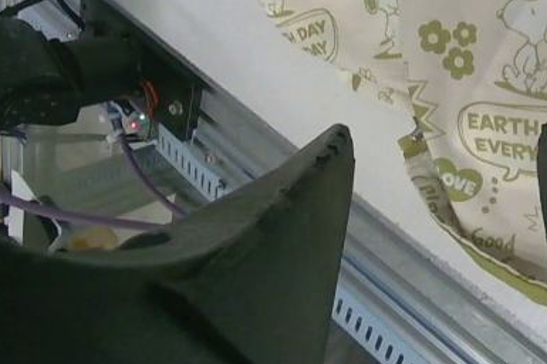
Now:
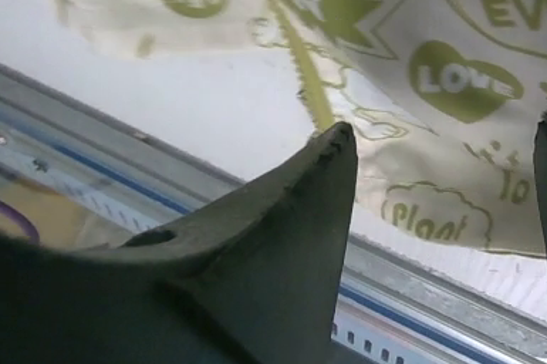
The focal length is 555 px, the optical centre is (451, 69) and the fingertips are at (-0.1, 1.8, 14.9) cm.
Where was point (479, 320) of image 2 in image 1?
[503, 347]
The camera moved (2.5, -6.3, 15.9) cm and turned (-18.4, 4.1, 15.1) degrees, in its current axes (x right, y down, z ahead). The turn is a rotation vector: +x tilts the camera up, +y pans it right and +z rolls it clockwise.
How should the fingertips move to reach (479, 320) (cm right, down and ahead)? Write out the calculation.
Same point in image 1: (503, 347)
Lens distortion: small
Without the rotation = (503, 347) rotated by (18.4, -4.1, -15.1) degrees = (502, 134)
Parallax in y = 134 − 320 = -186 px
Pixels from centre = 134 − 69 = 65 px
Depth = (focal length × move down − pixels from centre × move ahead) ÷ parallax = (555 × (-6.3) − 65 × 15.9) ÷ (-186) = (-3496.5 − 1033.5) ÷ (-186) = -4530 ÷ (-186) = 24.4 cm
Right of the camera = (x − centre x) × depth ÷ focal length = (479 − 451) × 24.4 ÷ 555 = 1.2 cm
Down from the camera = (y − centre y) × depth ÷ focal length = (320 − 69) × 24.4 ÷ 555 = 11.0 cm
From the fingertips = (right, down, depth) − fingertips = (1.2, 11.0, 24.4) − (-0.1, 1.8, 14.9) = (1.3, 9.2, 9.5) cm
Between the fingers? no
